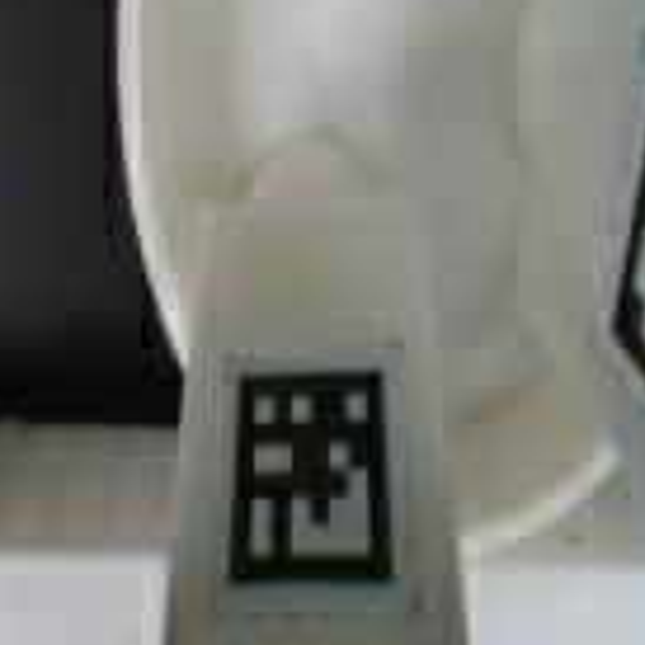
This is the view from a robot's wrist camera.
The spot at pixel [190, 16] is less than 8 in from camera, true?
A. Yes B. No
A

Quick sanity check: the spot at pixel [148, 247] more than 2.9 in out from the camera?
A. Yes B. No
A

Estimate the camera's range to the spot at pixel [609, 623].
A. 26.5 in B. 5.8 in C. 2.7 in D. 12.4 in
B

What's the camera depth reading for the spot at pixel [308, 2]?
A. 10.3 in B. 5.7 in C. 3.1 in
B

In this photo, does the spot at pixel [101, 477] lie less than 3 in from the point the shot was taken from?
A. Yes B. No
B

